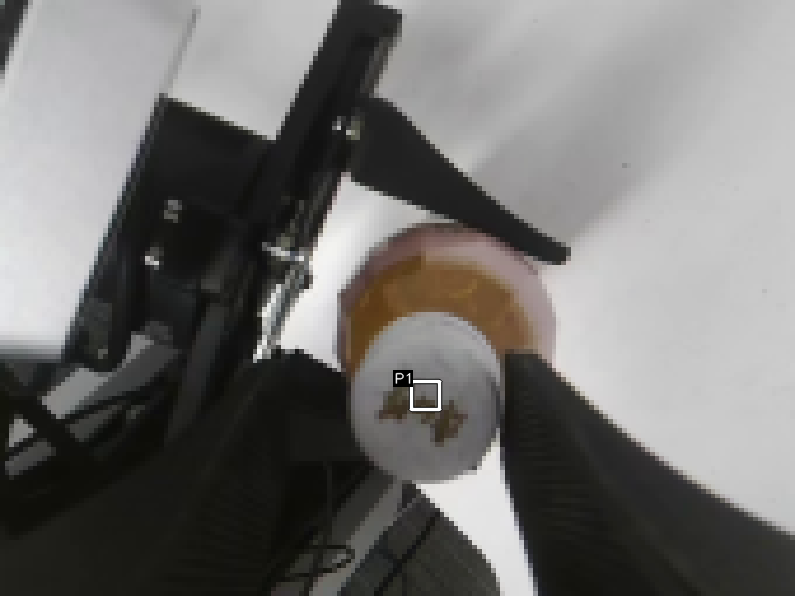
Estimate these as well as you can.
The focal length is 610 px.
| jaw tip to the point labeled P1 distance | 1 cm |
